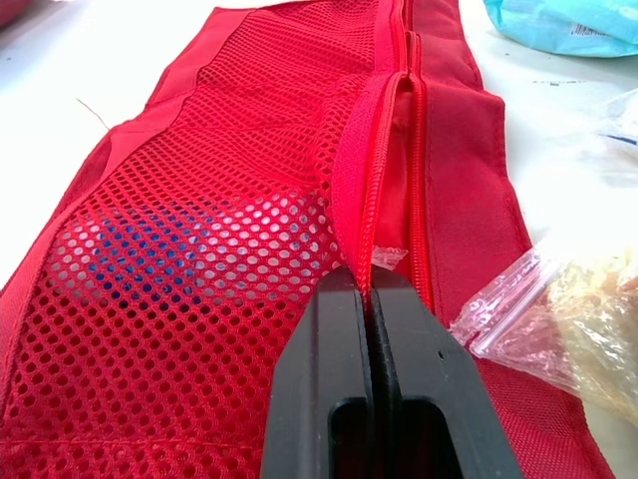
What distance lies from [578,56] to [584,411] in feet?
0.67

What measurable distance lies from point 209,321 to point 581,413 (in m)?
0.10

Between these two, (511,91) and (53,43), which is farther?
(53,43)

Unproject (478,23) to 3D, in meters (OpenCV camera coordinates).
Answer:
(0.104, -0.142, 0.253)

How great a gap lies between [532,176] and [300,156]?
9.5 cm

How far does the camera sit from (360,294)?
76 millimetres

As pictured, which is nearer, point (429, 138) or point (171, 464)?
point (171, 464)

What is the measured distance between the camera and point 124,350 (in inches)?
4.12

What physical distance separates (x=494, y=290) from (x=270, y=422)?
0.08 meters

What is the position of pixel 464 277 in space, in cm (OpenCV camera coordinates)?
(4.3, 1.1, 11.8)

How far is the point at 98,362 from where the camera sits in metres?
0.10

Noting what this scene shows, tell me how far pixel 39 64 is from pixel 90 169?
8.63 inches

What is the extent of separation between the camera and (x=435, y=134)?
0.16 metres

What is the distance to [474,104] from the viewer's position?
0.17 meters

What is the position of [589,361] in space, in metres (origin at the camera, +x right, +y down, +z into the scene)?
(0.069, 0.031, 0.099)

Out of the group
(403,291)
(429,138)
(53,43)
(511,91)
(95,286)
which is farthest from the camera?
(53,43)

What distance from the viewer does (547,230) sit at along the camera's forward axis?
0.449ft

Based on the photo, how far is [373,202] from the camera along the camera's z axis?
3.73 inches

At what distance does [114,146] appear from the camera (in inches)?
6.78

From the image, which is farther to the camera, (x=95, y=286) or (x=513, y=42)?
(x=513, y=42)

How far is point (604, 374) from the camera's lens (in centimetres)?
9.7

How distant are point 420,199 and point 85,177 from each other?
0.463 ft

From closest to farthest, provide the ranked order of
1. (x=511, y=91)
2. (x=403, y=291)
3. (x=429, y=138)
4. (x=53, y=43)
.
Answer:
(x=403, y=291) < (x=429, y=138) < (x=511, y=91) < (x=53, y=43)
